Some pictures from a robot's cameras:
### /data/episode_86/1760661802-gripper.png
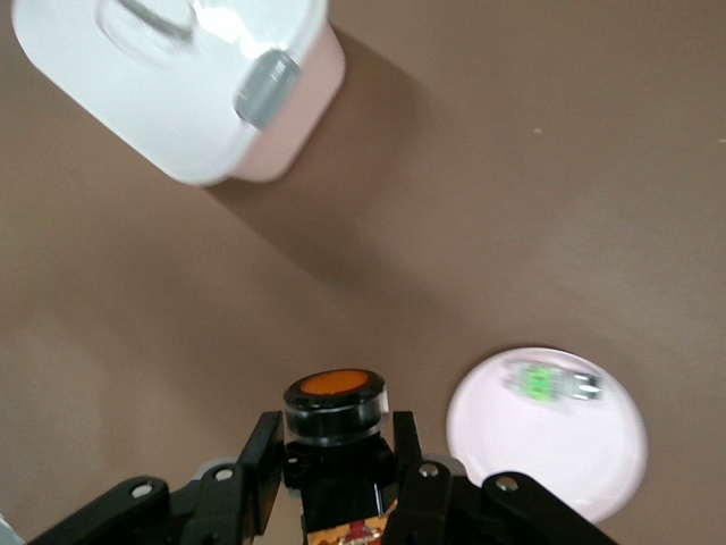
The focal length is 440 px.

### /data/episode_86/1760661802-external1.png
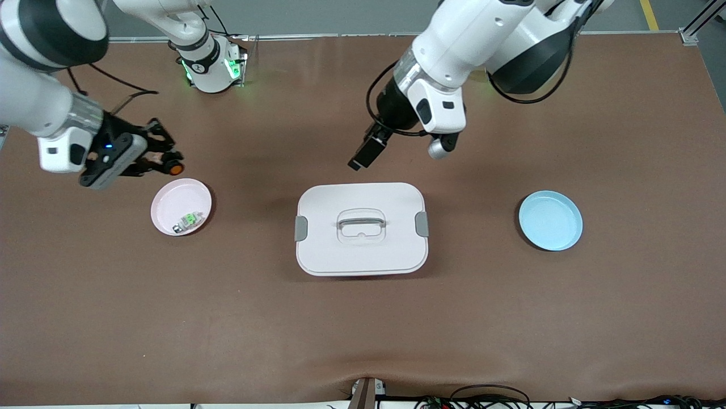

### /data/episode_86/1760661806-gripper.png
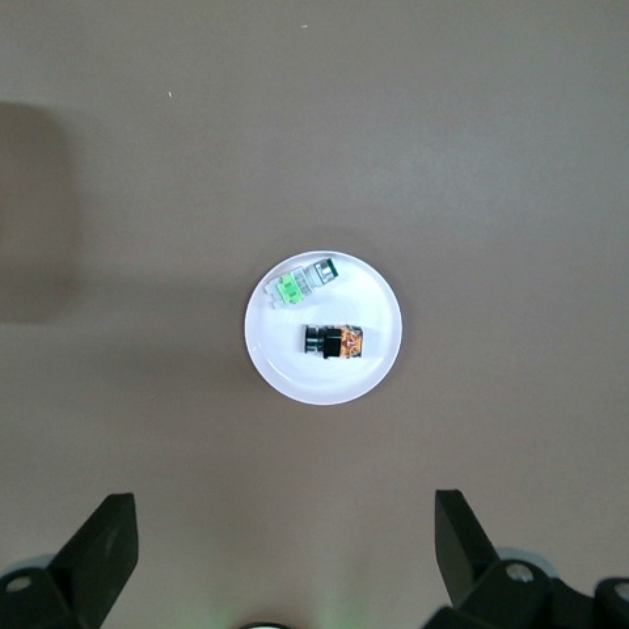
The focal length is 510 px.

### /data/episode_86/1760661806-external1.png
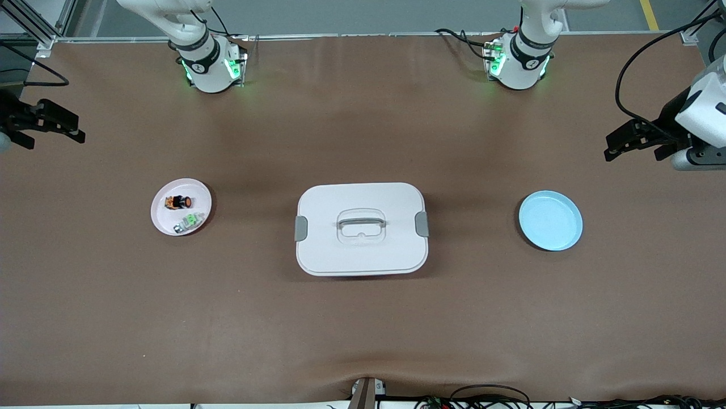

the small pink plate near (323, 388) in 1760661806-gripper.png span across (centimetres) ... 19
